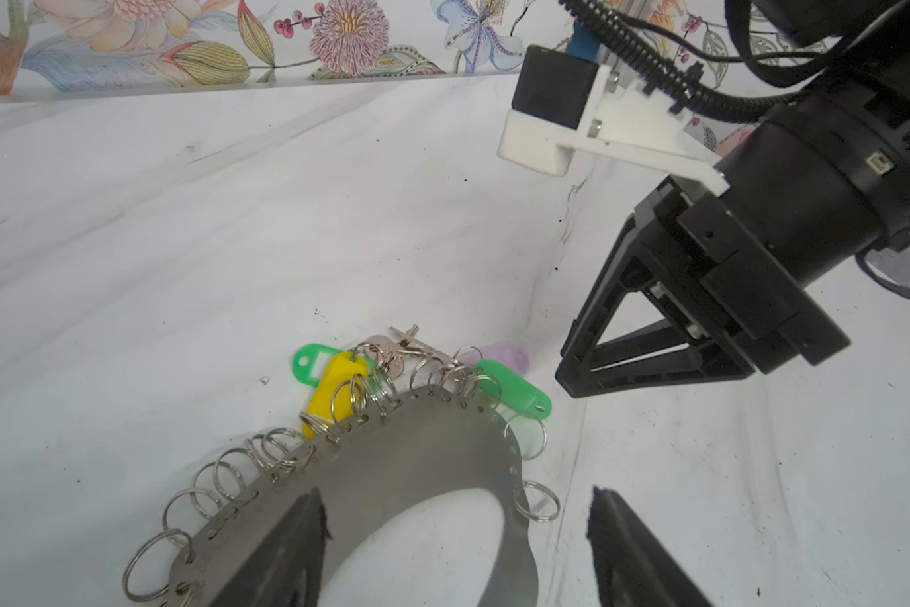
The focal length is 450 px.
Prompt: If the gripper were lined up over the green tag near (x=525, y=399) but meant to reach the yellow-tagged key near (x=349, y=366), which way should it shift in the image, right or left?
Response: left

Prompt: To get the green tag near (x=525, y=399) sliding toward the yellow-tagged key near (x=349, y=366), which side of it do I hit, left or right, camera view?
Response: right

